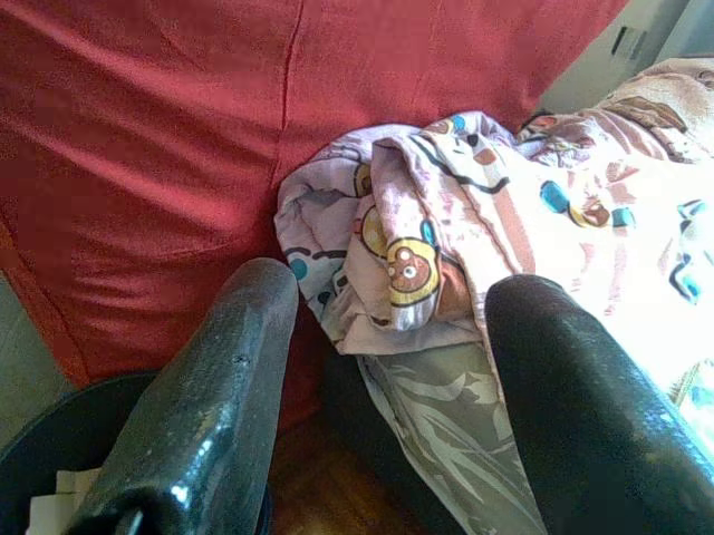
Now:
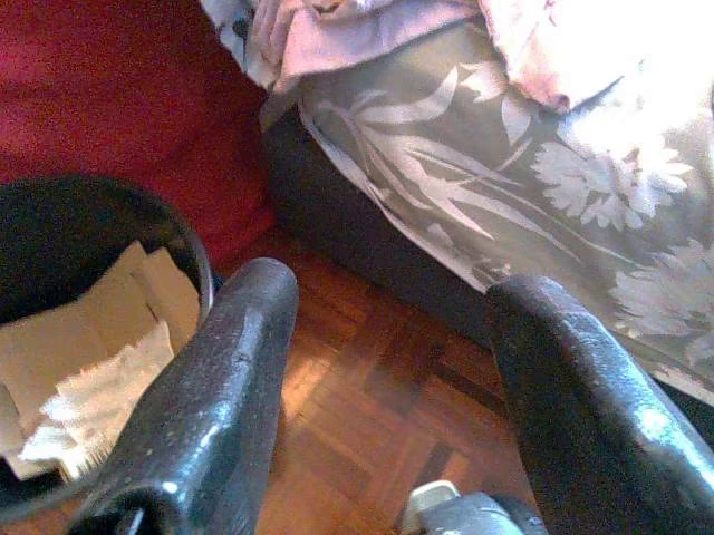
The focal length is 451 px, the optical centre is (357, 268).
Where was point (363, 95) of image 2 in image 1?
[399, 367]
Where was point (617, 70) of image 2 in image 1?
hidden
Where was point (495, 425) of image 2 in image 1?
out of view
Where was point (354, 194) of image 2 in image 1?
[382, 422]
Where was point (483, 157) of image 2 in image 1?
[479, 440]
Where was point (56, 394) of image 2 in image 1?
out of view
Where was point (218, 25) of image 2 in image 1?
[306, 294]
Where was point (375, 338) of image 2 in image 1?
out of view
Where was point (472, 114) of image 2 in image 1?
[472, 409]
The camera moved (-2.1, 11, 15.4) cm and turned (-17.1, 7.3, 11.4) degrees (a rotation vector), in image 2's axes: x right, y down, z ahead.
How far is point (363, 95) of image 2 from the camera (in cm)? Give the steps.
Same point in image 1: (399, 367)
Lens distortion: small
Corrected for the turn = (399, 367) rotated by (17.1, -7.3, -11.4) degrees = (346, 227)
Disparity in y = 227 - 95 = 132 px
Pixels from centre = 227 - 268 = -41 px
Depth = (focal length * move down - pixels from centre * move ahead) / disparity = (451 * 11 - (-41) * 15.4) / 132 = (4961 - (-631.4)) / 132 = 5592.4 / 132 = 42.4 cm
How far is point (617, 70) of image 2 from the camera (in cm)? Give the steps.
Same point in image 1: hidden, so can't triangulate
Depth: about 32.2 cm
